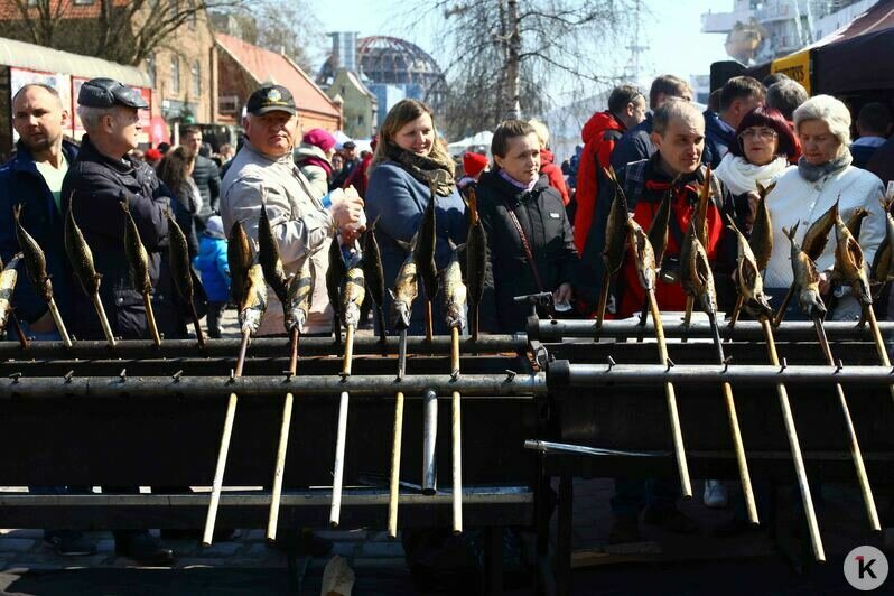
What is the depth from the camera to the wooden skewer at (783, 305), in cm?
380.5
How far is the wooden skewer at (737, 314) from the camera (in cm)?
401.4
